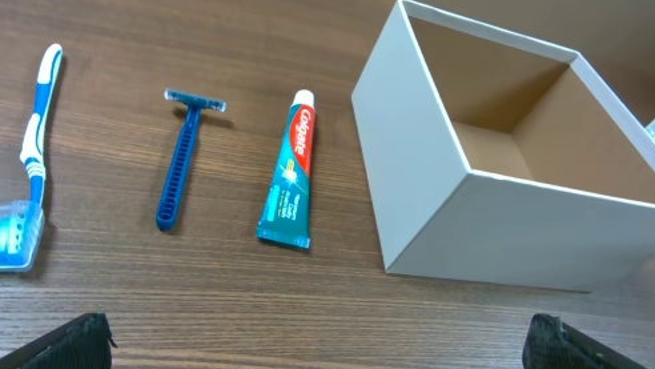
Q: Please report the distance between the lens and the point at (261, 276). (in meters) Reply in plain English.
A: The range from the camera to the point at (261, 276) is 0.256 m.
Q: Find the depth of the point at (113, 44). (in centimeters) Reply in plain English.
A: The z-distance from the camera to the point at (113, 44) is 34.7 cm.
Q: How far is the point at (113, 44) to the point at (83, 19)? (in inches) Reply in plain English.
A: distance from the point at (113, 44) to the point at (83, 19) is roughly 1.6 in
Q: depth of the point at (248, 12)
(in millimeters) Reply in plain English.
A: The point at (248, 12) lies at roughly 449 mm from the camera.
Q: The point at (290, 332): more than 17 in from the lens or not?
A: no
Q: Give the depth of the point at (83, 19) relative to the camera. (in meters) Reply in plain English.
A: The point at (83, 19) lies at roughly 0.355 m from the camera.
